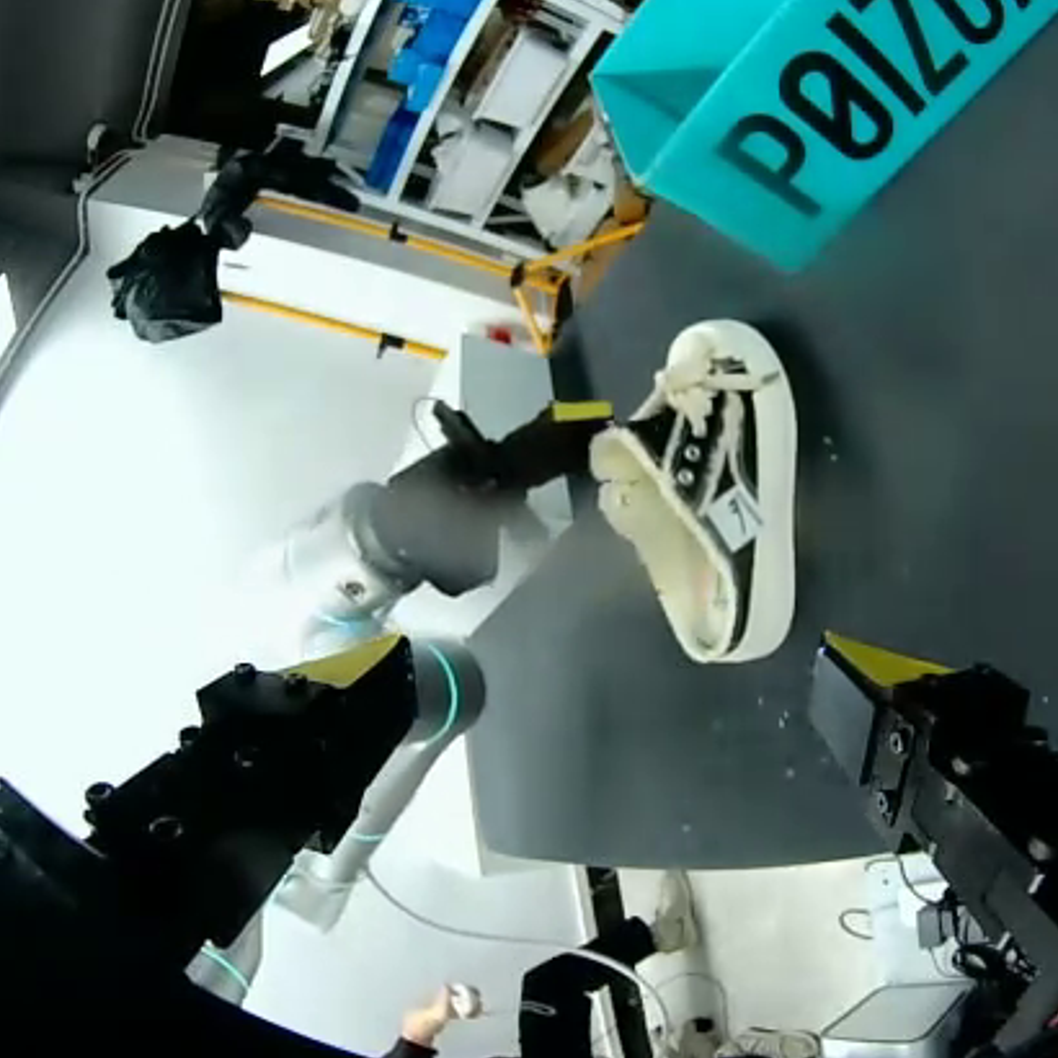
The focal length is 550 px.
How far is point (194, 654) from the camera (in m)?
1.229
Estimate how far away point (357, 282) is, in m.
2.152
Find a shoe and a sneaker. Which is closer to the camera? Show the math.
Shoe: at (674, 886), depth ~ 118.7 cm
Sneaker: at (698, 476), depth ~ 34.7 cm
Compare the depths: 34.7 < 118.7
Closer: sneaker
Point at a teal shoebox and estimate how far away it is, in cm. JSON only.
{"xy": [749, 76], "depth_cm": 26.6}
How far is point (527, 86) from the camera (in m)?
1.774
